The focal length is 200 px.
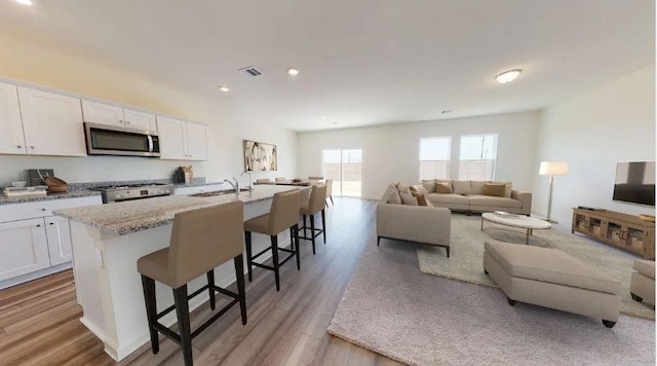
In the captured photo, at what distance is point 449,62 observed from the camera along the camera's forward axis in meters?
2.74

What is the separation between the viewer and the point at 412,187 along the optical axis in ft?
13.2

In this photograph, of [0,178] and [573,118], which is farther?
[573,118]

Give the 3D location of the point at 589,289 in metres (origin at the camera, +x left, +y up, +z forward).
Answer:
(-1.95, -0.79, 1.52)

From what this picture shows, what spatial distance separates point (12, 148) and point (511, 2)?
16.7 feet

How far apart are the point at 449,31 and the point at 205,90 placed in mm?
3915

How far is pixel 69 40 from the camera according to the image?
2262 mm

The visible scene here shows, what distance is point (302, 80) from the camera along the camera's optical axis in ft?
10.8

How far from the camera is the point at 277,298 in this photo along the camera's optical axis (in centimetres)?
191

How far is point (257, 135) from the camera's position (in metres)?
5.92

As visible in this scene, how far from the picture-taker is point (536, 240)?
319 centimetres

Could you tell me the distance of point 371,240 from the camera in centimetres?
334

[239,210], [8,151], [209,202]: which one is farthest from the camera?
[8,151]

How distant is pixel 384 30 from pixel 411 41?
0.40 metres

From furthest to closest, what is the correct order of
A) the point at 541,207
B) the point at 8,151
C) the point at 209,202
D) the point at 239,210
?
the point at 541,207, the point at 8,151, the point at 209,202, the point at 239,210

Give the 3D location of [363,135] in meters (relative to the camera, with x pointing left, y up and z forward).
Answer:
(-1.24, 1.67, 7.11)

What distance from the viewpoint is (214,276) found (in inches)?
68.2

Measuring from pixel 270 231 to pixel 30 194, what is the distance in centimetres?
267

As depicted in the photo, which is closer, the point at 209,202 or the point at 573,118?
the point at 209,202

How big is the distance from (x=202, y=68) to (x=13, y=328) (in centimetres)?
310

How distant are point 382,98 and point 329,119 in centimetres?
213

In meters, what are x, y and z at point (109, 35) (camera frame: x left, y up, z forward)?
(2.32, 1.56, 2.16)

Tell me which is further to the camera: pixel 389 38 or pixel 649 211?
pixel 649 211
